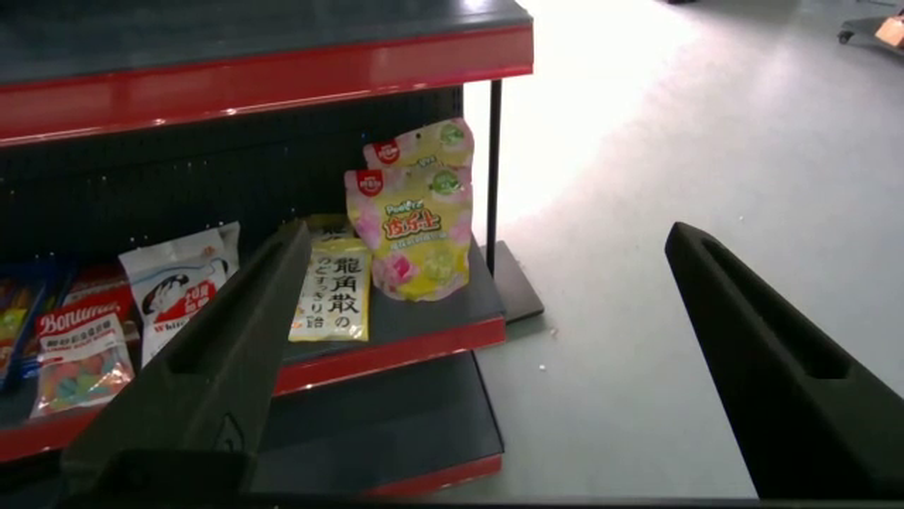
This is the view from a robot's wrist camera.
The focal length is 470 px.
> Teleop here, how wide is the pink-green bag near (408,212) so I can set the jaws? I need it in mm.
155 mm.
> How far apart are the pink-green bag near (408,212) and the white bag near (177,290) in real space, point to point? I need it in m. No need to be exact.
0.37 m.
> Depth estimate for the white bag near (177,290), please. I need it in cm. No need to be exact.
69 cm.
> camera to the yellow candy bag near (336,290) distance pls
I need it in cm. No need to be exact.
71 cm.
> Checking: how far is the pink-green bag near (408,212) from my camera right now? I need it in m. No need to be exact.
0.64 m.
